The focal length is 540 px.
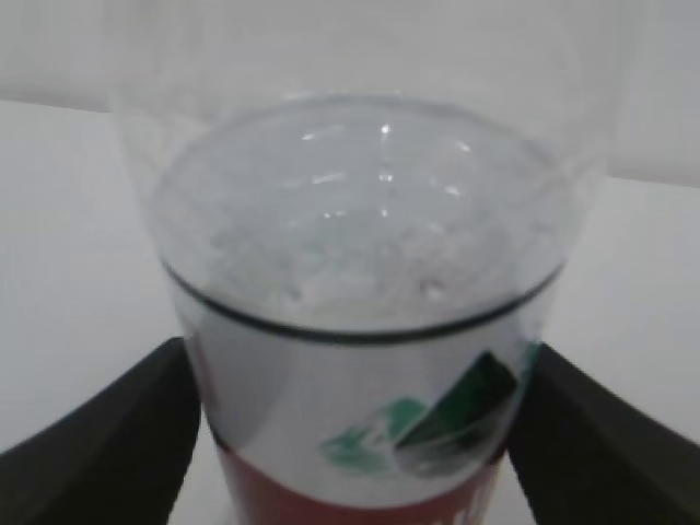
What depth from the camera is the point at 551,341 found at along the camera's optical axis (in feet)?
0.72

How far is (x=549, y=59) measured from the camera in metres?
0.31

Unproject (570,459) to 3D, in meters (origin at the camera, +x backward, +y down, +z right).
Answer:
(-0.086, 0.035, 0.035)

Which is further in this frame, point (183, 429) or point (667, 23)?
point (667, 23)

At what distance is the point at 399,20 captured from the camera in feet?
1.04

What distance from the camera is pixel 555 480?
0.09 m

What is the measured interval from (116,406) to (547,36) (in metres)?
0.29

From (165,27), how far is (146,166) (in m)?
0.10

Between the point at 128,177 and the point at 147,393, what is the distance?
10.44 inches

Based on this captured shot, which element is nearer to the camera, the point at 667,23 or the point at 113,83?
the point at 667,23

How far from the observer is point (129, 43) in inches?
14.49

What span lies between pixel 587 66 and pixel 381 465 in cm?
29.2

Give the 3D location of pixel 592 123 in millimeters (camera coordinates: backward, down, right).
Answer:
(-323, -72, 143)

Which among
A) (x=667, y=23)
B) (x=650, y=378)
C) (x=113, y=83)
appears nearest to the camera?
(x=650, y=378)

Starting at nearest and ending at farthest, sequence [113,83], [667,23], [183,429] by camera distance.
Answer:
[183,429] → [667,23] → [113,83]

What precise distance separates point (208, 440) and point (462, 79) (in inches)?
9.78

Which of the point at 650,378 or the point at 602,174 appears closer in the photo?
the point at 650,378

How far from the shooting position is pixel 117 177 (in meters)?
0.33

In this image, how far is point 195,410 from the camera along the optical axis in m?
0.11

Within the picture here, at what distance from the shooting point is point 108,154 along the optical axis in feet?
1.15

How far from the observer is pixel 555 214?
0.966 ft

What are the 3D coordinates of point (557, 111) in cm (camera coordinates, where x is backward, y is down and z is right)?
(-32.4, -7.9, 12.3)

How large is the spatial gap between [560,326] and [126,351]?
180mm
